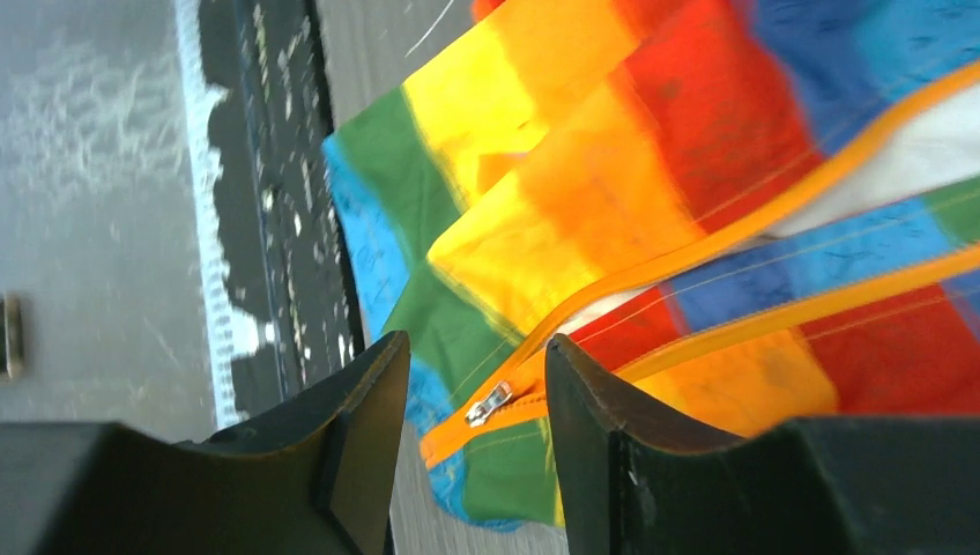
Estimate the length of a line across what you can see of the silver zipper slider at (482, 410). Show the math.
True span ≈ 3.0 cm
Endpoints: (467, 424), (509, 386)
Span in the image = √((509 - 467)² + (424 - 386)²) = 57 px
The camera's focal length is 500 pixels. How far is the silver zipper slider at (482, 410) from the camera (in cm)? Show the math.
Distance = focal length × true span / span in the image = 500 × 3.0 / 57 = 26.3 cm
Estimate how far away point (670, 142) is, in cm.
19.2
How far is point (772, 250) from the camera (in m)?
0.206
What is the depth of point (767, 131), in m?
0.184
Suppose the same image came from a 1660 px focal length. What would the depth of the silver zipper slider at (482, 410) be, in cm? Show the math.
Distance = focal length × true span / span in the image = 1660 × 3.0 / 57 = 87.4 cm
